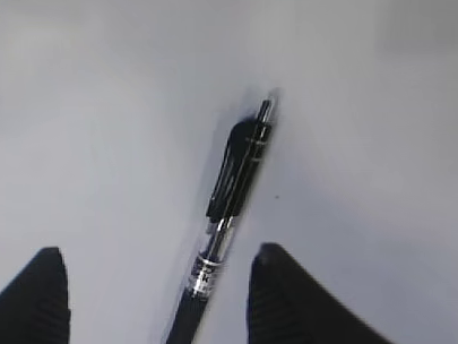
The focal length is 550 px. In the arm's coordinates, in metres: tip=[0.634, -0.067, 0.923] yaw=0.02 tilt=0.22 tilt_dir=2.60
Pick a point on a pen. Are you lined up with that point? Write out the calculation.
Pen: pixel (249, 138)
Where the gripper would land: (204, 114)
Offset right in the picture: about 0.020 m
Offset up in the picture: about -0.006 m
Picture right, in the arm's axes = (cos(yaw), sin(yaw)) = (cos(0.02), sin(0.02)) = (1.000, 0.020)
Picture up, in the arm's axes = (-sin(yaw), cos(yaw)) = (-0.020, 1.000)
Move = offset right * picture right + offset up * picture up = 0.020 * (1.000, 0.020) + (-0.006) * (-0.020, 1.000) = (0.020, -0.006) m
Goal = tip + move = (0.634, -0.067) + (0.020, -0.006) = (0.654, -0.073) m
Length of the move = sqrt(0.020^2 + (-0.006)^2) = 0.021 m
Lined up (within 0.02 m)? 0.021 >= 0.02, so no
